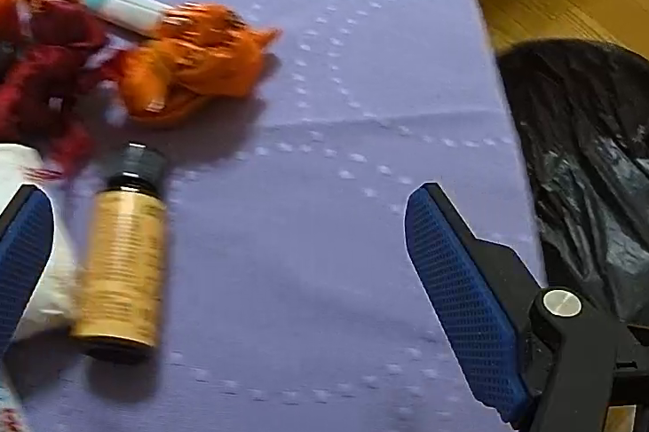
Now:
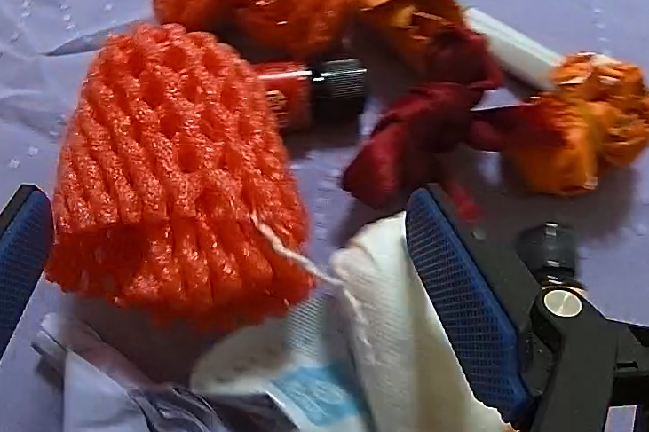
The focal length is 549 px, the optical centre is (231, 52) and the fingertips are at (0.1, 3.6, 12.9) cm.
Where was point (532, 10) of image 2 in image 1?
out of view
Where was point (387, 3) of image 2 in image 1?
out of view
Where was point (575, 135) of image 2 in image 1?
[142, 69]
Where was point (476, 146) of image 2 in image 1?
[97, 95]
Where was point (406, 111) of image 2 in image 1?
[15, 75]
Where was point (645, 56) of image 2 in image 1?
[302, 2]
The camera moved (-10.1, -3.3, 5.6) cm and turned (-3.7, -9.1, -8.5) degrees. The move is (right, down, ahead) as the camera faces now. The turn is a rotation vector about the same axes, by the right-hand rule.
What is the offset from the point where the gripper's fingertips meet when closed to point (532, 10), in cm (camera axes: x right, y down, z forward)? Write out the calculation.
In image 1: out of view, so can't triangulate
Depth by eye ≈ 21.1 cm
Right of the camera ≈ 13.0 cm
Down from the camera ≈ -1.8 cm
From the fingertips = (right, down, depth) − fingertips = (13.0, -1.8, 21.1) − (0.1, 3.6, 12.9) = (12.9, -5.4, 8.2) cm
Between the fingers? no
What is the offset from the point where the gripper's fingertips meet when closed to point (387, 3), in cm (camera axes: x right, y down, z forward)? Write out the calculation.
In image 1: out of view, so can't triangulate
Depth by eye ≈ 18.2 cm
Right of the camera = (x − centre x) × depth / focal length = (387 − 231) × 18.2 / 549 = 5.2 cm
Down from the camera = (y − centre y) × depth / focal length = (3 − 52) × 18.2 / 549 = -1.6 cm
From the fingertips = (right, down, depth) − fingertips = (5.2, -1.6, 18.2) − (0.1, 3.6, 12.9) = (5.1, -5.2, 5.3) cm
Between the fingers? no
